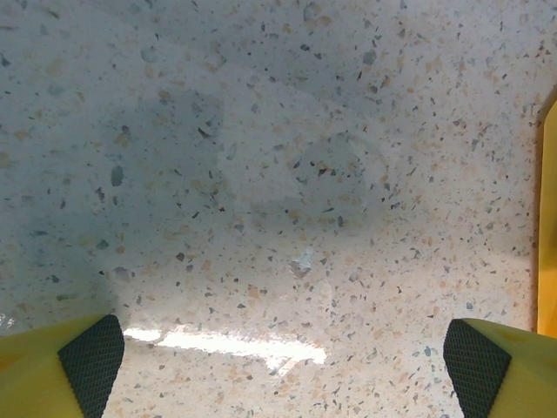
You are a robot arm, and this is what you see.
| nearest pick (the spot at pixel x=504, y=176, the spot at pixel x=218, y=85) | the spot at pixel x=218, y=85 |
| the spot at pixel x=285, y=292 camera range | 12 cm |
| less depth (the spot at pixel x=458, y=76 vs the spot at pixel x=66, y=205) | the spot at pixel x=66, y=205 |
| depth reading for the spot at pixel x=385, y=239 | 12 cm |
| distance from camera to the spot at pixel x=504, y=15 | 12 cm |
